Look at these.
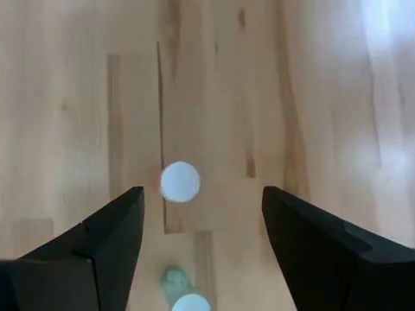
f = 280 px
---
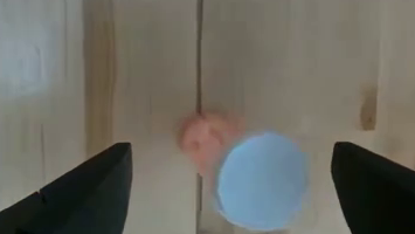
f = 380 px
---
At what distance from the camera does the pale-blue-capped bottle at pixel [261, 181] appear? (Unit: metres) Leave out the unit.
0.100
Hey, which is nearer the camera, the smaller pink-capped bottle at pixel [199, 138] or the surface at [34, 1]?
surface at [34, 1]
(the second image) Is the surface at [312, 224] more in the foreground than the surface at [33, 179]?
nope
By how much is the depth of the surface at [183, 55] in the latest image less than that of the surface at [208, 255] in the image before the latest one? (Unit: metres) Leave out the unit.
0.092
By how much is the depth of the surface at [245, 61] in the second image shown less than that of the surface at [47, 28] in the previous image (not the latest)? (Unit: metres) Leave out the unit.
0.063
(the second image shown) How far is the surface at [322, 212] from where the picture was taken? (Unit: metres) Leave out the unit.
0.181
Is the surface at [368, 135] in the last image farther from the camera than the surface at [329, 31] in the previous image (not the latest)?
nope
